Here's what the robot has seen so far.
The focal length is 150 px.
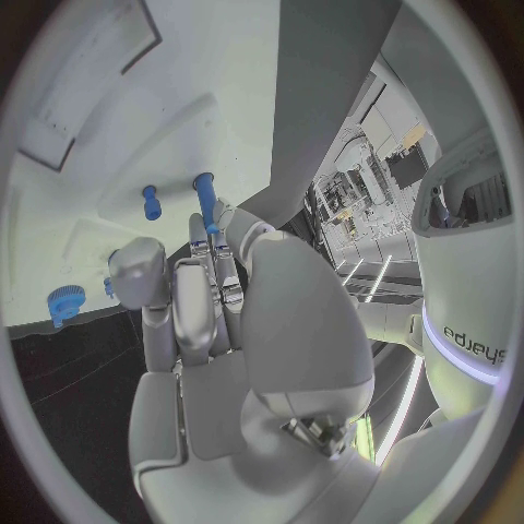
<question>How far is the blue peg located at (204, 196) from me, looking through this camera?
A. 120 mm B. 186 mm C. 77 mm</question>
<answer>A.</answer>
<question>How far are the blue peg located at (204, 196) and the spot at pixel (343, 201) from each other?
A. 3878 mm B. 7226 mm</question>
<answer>A.</answer>
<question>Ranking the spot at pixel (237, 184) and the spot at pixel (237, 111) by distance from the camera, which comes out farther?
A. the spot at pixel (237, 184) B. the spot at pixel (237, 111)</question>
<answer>A.</answer>
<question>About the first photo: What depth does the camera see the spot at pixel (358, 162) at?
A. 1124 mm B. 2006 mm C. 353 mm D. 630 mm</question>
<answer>B.</answer>
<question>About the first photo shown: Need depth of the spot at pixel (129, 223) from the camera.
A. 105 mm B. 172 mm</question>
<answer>A.</answer>
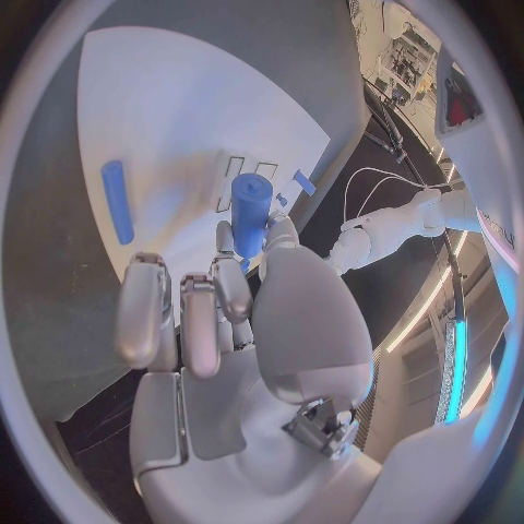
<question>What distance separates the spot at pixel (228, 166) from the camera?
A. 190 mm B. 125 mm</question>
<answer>B.</answer>
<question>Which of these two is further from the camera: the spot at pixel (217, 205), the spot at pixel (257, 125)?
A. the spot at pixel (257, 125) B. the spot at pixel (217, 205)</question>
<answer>B.</answer>
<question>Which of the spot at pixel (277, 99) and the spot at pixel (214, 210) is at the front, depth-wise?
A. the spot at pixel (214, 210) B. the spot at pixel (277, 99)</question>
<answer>B.</answer>
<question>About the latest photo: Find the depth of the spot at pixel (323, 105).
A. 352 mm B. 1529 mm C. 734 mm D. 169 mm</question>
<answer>D.</answer>
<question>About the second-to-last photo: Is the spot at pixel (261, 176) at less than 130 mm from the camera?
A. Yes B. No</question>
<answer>B.</answer>
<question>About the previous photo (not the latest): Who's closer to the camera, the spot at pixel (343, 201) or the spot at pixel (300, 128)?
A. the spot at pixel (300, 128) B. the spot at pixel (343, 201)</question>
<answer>A.</answer>
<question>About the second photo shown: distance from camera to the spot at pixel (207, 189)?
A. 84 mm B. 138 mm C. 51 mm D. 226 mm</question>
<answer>B.</answer>
